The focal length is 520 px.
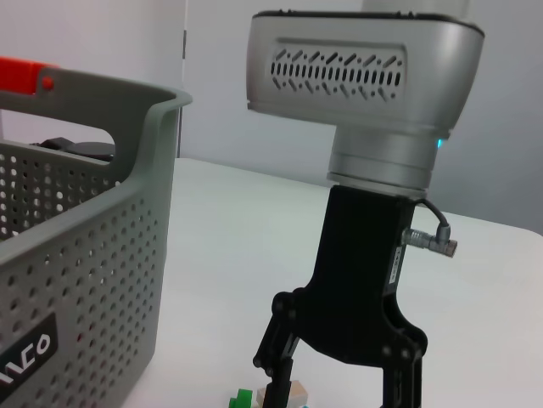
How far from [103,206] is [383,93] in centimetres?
13.4

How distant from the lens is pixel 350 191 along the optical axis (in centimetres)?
22.2

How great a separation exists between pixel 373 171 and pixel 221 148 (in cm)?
69.0

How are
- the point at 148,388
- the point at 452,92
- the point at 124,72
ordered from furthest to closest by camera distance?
the point at 124,72
the point at 148,388
the point at 452,92

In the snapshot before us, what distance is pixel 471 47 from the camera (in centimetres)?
18.9

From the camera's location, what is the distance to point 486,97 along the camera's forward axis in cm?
77.7

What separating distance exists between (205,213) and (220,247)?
0.102 metres

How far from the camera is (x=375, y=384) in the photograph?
389mm

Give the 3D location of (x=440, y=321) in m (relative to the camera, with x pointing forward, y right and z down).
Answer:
(0.487, 0.164, 0.107)

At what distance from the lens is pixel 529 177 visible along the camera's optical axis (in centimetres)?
80.6

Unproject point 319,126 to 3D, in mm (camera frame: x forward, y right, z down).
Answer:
(840, 88, -132)

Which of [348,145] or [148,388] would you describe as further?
[148,388]

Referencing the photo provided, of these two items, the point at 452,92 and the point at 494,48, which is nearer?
the point at 452,92

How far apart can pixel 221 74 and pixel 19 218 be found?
0.497 m

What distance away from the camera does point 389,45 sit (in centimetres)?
19.1

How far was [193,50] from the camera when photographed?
83.7cm

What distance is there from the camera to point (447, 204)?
0.845m

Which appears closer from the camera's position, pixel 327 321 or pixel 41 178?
pixel 327 321

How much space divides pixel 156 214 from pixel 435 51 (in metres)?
0.196

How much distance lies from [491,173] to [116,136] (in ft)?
2.092

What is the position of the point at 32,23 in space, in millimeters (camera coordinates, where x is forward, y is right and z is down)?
(558, -249, -197)

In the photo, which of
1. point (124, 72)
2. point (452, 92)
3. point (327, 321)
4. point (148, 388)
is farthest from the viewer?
point (124, 72)

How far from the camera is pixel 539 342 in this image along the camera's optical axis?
472mm
